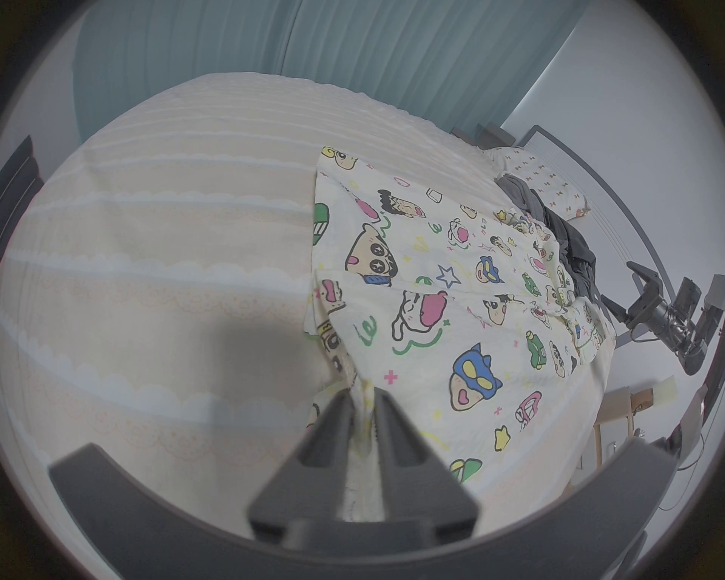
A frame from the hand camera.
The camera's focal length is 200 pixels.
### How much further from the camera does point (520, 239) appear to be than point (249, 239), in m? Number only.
0.178

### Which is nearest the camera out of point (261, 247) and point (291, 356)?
point (291, 356)

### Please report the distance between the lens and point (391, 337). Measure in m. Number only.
0.105

